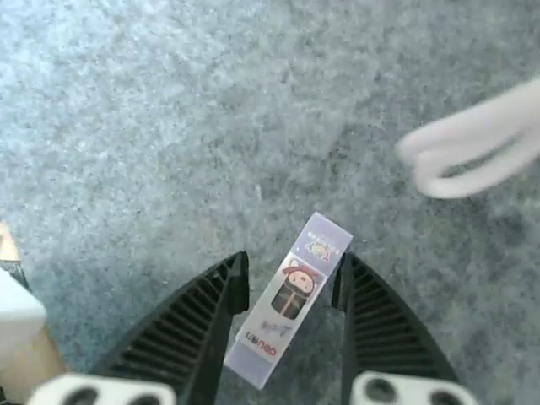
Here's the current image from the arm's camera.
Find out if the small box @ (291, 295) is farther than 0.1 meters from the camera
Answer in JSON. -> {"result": true}
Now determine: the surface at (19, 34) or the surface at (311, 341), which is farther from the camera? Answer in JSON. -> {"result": "surface at (19, 34)"}
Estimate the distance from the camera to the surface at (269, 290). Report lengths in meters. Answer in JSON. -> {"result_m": 0.132}
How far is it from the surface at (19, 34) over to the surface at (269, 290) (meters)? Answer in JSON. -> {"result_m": 0.162}
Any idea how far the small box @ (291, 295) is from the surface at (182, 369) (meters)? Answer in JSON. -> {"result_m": 0.054}
